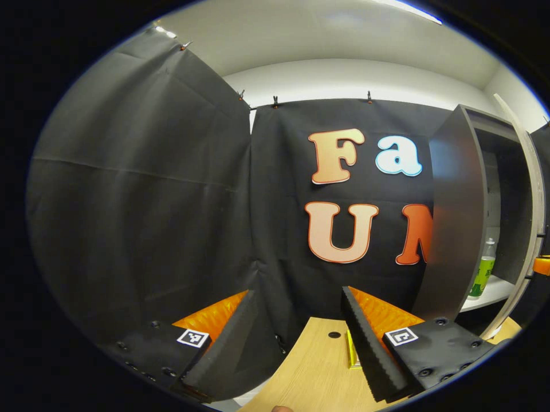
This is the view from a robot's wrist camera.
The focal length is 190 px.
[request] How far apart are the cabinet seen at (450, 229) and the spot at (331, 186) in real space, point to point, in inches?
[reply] Approximately 22.2 in.
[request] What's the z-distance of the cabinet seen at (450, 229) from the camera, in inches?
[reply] Approximately 14.0 in.
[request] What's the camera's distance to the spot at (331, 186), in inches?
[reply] Approximately 32.2 in.
